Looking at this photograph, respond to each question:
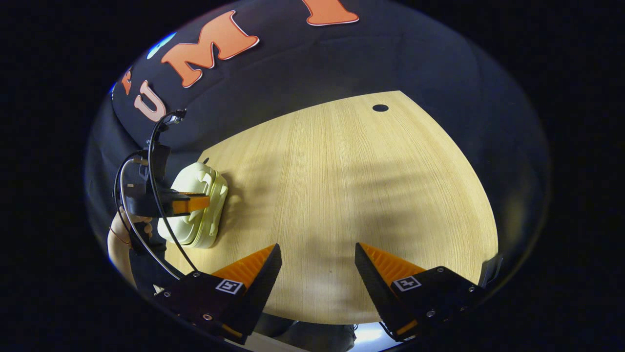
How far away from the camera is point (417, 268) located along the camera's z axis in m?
0.079

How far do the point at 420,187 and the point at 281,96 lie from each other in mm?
560

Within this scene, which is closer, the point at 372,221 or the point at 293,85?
the point at 372,221

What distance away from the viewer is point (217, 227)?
35.7cm

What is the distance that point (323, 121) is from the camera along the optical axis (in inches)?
19.35

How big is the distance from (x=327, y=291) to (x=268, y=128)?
65.0cm

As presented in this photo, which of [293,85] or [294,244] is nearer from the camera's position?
[294,244]

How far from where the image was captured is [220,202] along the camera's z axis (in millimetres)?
396

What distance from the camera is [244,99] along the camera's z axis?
1.626 feet

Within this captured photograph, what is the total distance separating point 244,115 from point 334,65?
433mm

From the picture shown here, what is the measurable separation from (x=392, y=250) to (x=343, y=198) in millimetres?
151

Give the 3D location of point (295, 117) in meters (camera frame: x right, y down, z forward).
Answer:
(-0.071, -0.289, 0.582)

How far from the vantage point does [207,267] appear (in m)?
0.320

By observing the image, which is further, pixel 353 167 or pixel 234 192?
pixel 234 192

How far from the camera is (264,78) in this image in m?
0.418

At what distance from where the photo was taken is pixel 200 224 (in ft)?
1.018

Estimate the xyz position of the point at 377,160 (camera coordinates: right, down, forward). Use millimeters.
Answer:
(147, -52, 334)

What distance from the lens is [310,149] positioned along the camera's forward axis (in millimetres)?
432

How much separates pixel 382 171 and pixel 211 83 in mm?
664

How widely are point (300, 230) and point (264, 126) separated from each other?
1.768 ft

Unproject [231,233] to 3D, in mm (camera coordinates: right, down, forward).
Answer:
(-223, 164, 362)

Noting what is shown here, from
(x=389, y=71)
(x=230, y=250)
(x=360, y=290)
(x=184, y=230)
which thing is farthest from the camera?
(x=389, y=71)

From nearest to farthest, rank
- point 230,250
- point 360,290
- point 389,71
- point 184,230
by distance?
point 360,290, point 184,230, point 230,250, point 389,71
